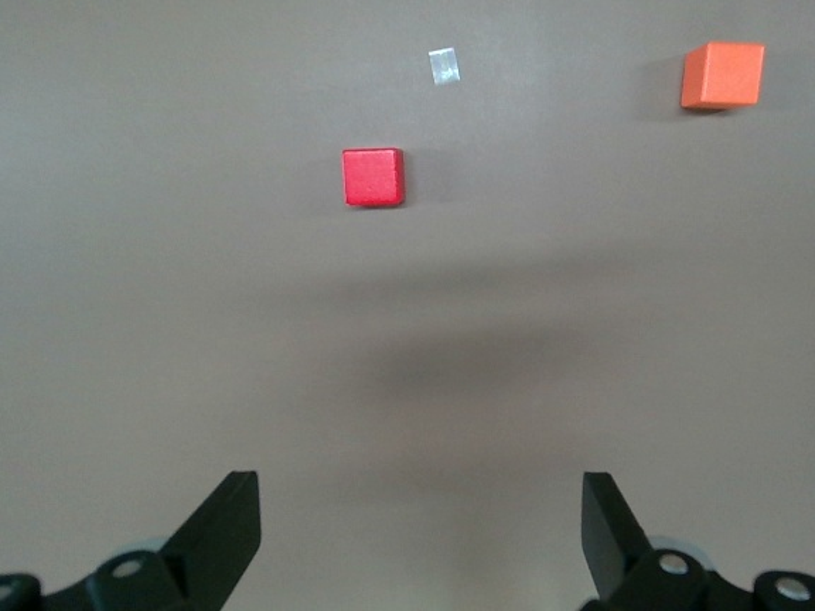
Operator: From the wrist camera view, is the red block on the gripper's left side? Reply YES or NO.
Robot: YES.
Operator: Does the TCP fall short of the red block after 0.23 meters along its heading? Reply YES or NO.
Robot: YES.
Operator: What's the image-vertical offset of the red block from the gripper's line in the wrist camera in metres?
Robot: 0.124 up
